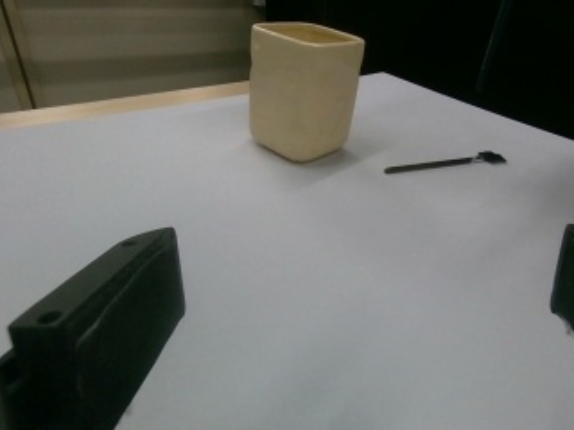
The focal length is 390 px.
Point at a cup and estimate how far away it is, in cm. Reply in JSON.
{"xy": [307, 88], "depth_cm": 32.4}
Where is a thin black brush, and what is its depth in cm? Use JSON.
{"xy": [440, 163], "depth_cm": 40.9}
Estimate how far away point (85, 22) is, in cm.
126.1
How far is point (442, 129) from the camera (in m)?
0.50
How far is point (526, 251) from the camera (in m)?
0.30
